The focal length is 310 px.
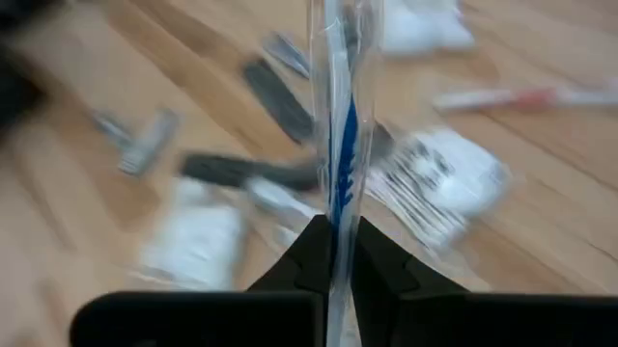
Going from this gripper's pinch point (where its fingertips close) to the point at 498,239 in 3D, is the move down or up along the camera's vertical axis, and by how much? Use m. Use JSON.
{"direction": "down", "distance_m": 0.028}

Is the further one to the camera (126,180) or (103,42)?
(103,42)

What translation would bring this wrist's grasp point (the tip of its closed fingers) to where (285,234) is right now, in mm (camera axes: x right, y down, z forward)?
(-30, 30, 148)

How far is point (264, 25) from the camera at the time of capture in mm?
365

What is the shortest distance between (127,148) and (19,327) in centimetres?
18.0

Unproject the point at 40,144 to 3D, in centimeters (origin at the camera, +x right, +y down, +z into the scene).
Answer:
(-31.1, -3.6, 35.9)

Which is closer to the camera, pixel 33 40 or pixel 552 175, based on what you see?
pixel 552 175

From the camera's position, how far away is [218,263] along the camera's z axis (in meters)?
0.238

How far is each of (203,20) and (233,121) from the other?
0.170 meters

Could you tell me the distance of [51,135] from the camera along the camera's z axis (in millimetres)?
361

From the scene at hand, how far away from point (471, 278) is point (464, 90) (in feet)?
0.529

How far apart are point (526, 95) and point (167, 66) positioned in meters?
0.374

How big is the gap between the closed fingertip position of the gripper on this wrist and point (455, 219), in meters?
0.148

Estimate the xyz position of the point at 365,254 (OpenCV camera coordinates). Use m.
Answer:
(0.014, 0.019, 0.076)

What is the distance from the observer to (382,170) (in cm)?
25.6

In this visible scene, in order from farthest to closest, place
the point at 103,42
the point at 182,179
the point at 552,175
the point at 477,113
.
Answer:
the point at 103,42 > the point at 182,179 > the point at 477,113 > the point at 552,175

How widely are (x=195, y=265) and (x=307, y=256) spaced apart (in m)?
0.194

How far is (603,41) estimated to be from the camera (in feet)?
0.888

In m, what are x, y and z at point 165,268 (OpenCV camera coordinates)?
(-0.114, 0.074, 0.247)

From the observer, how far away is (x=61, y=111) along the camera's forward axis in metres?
0.375

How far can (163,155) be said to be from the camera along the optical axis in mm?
316

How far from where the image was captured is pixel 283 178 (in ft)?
0.896

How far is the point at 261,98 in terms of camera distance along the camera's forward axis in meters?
0.320

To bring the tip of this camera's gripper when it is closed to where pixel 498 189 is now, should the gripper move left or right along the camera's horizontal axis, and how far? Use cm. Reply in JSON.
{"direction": "right", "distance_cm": 13.0}

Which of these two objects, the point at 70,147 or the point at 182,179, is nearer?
the point at 182,179

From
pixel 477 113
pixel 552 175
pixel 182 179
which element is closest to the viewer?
pixel 552 175

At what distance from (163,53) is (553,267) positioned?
1.438 ft
